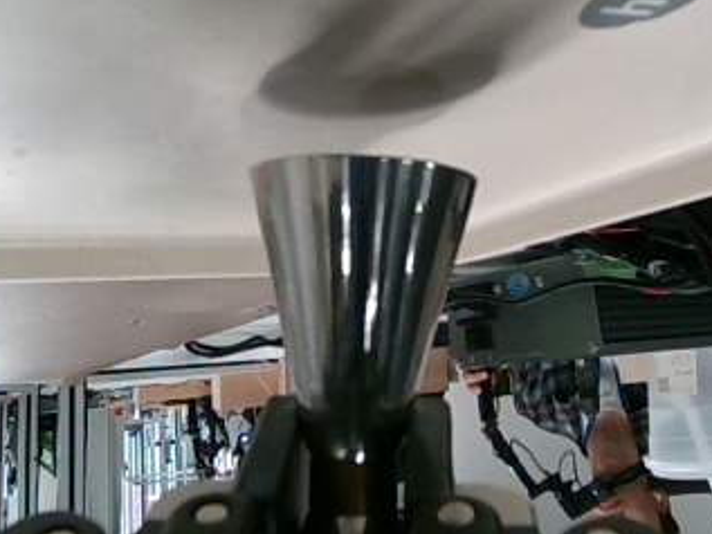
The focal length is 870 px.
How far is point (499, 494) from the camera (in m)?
0.13
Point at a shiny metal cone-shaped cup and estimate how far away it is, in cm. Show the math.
Location: (360, 227)
Endpoints: (362, 155), (362, 461)
Apparent size = 461 − 155 = 306 px
Real size ≈ 4.9 cm
Distance = focal length × real size / apparent size = 870 × 4.9 / 306 = 13.9 cm
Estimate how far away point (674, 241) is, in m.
0.35
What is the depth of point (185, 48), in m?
0.13
